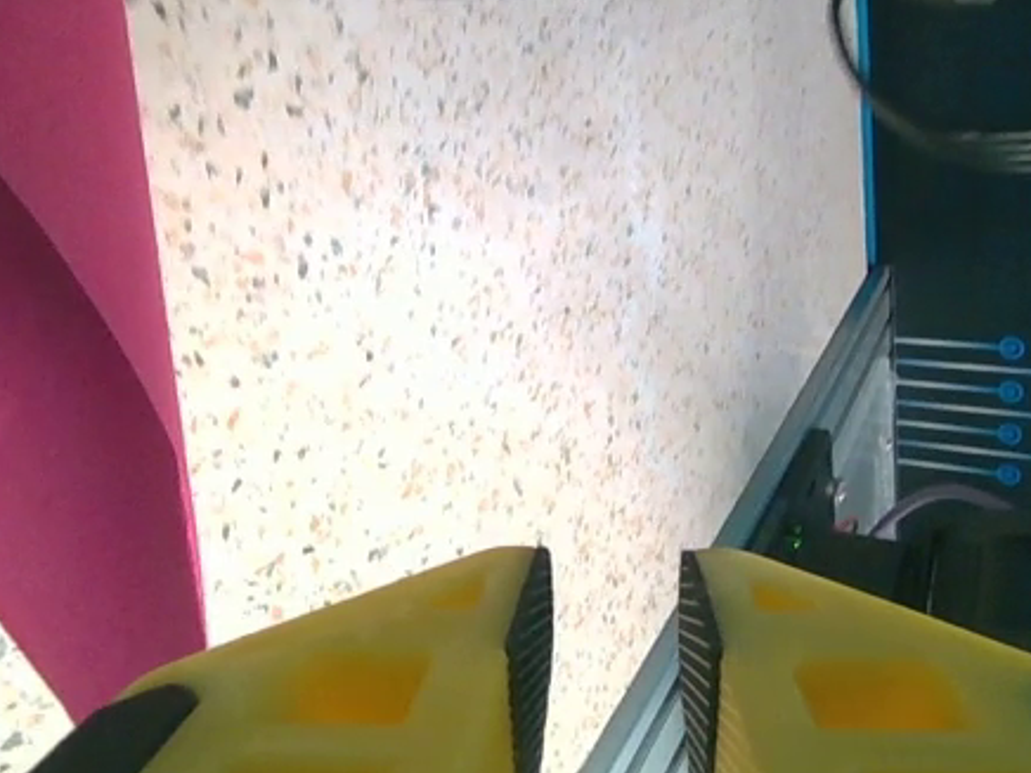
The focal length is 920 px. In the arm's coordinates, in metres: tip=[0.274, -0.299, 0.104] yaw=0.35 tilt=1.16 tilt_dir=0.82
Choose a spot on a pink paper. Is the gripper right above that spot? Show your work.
Pink paper: at (13, 391)
Going straight down, the gripper lands at: (70, 476)
Gap right in the image ≈ -0.007 m
Gap up in the image ≈ 0.013 m
Image right, in the arm's axes = (cos(yaw), sin(yaw)) = (cos(0.35), sin(0.35)) = (0.939, 0.343)
Image up, in the arm's axes = (-sin(yaw), cos(yaw)) = (-0.343, 0.939)
Move = gap right × image right + gap up × image up = -0.007 × (0.939, 0.343) + 0.013 × (-0.343, 0.939) = (-0.011, 0.010) m
Target = tip + move = (0.274, -0.299) + (-0.011, 0.010) = (0.263, -0.289) m
Distance to move = √((-0.011)² + 0.010²) = 0.015 m
Lined up (within 0.02 m)? 0.015 < 0.02, so yes
